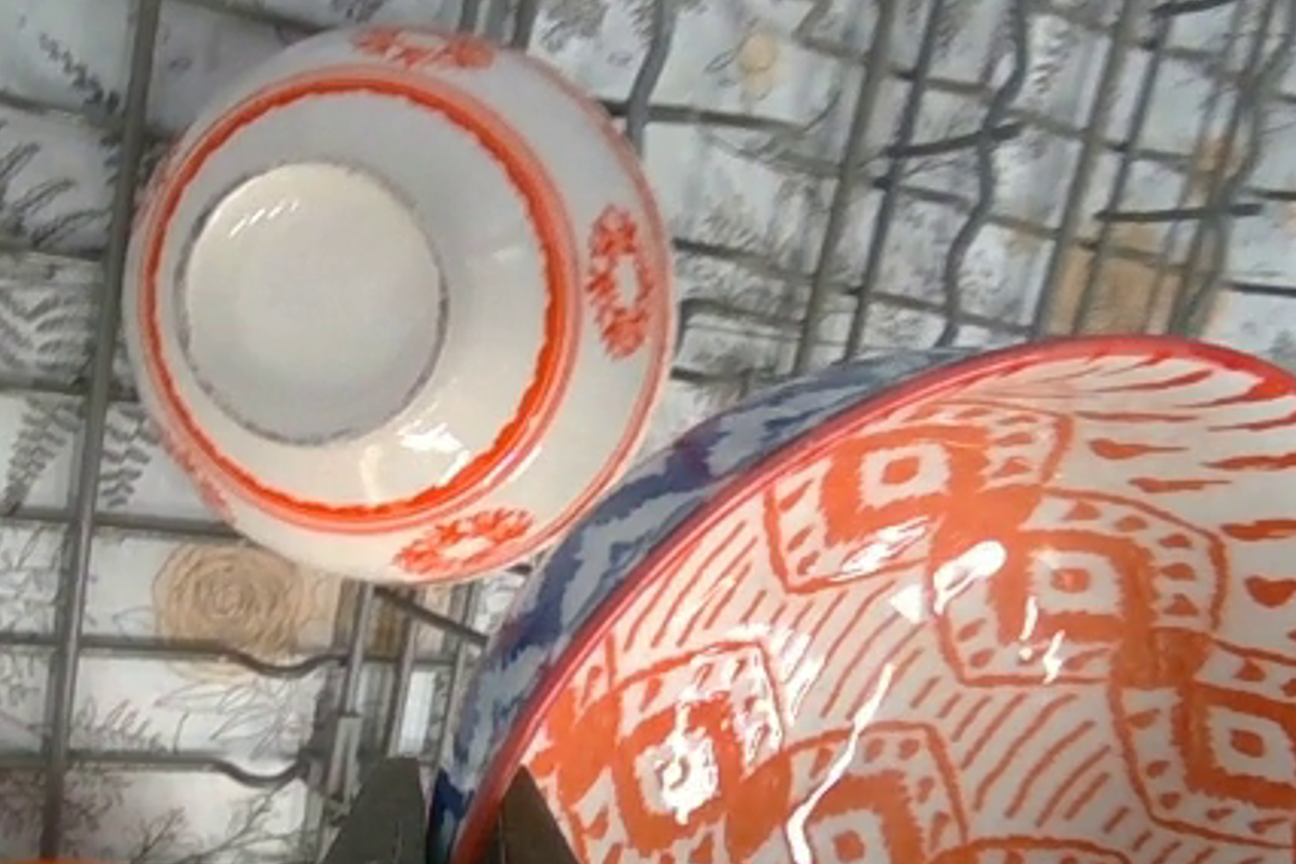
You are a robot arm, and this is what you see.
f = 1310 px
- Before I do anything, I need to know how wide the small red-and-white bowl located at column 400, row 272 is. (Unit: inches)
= 4
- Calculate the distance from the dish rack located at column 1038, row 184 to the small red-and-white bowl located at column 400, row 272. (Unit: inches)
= 10
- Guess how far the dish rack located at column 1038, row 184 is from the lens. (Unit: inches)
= 15
